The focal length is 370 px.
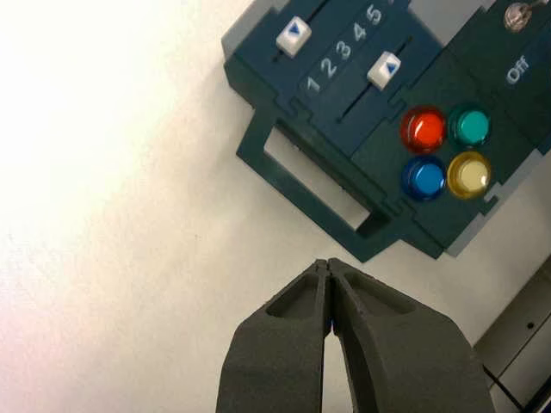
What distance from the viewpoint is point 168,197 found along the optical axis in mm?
334

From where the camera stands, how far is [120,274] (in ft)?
1.12

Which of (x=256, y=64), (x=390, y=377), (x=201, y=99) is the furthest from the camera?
(x=201, y=99)

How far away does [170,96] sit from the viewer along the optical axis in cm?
32.2

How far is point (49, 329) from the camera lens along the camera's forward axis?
344 millimetres

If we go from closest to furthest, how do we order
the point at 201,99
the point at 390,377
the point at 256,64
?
the point at 390,377 → the point at 256,64 → the point at 201,99

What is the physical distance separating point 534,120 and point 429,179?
0.09m

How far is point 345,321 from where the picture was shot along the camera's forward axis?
111 mm

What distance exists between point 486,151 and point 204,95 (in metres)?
0.23

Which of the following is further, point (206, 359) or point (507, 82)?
point (206, 359)

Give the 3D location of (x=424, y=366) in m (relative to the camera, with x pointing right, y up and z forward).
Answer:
(0.028, -0.030, 0.068)

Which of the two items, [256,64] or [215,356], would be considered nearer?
[256,64]

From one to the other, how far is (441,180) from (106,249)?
0.28 metres

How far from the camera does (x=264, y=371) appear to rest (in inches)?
2.76

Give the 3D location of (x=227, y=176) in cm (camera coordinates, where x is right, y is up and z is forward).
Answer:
(-4.2, 2.6, 33.5)

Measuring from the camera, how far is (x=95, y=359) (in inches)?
13.81

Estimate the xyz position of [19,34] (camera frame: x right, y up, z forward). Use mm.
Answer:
(-200, 135, 307)

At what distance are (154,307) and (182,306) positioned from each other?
0.02m

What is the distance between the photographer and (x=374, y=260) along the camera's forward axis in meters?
0.36

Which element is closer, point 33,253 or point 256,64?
point 256,64

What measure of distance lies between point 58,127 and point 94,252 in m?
0.11

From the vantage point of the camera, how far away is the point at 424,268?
0.36 m

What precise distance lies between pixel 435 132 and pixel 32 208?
0.33 metres
